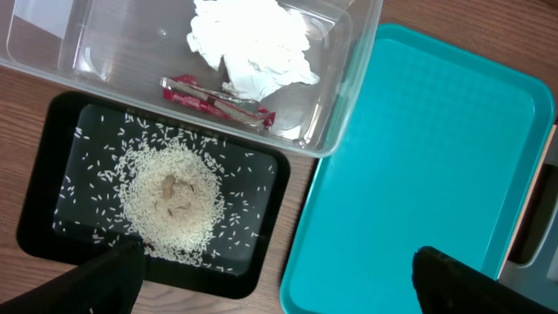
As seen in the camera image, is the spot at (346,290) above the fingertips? no
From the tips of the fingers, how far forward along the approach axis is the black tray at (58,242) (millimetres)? 190 mm
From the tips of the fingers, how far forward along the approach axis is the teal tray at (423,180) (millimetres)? 270 mm
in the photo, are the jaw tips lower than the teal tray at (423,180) yes
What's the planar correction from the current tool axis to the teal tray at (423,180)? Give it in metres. 0.20 m right; 0.13 m down
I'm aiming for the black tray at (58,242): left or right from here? left
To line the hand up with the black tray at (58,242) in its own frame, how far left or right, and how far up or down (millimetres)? 270 mm left; 172 mm down
